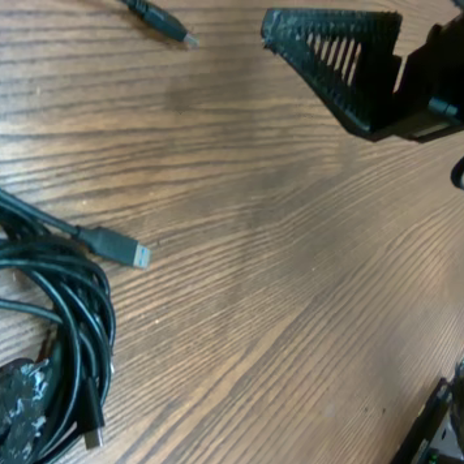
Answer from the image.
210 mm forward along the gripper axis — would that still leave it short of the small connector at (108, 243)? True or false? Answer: False
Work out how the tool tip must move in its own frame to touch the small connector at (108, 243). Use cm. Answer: The gripper should go 7.1 cm to the left, 2.4 cm down and 11.7 cm forward.
